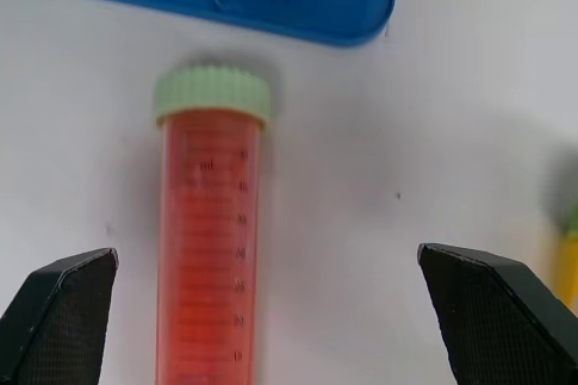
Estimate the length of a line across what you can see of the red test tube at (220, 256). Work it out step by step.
Physical span ≈ 2.8 cm
Endpoints: (159, 256), (256, 256)
Span in the image = 256 − 159 = 97 px
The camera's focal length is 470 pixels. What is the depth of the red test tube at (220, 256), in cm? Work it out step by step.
Depth = focal length × physical span / span in the image = 470 × 2.8 / 97 = 13.6 cm
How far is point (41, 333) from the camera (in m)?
0.068
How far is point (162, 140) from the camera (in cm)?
13.8
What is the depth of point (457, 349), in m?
0.090
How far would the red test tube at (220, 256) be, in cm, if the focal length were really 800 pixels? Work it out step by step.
Depth = focal length × physical span / span in the image = 800 × 2.8 / 97 = 23.1 cm
